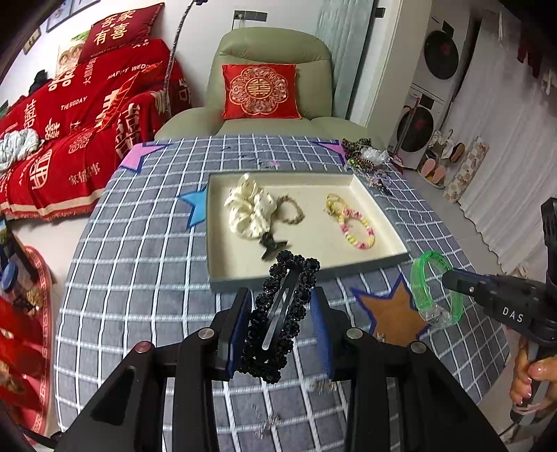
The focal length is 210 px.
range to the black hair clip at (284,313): 11 cm.
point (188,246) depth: 28 cm.
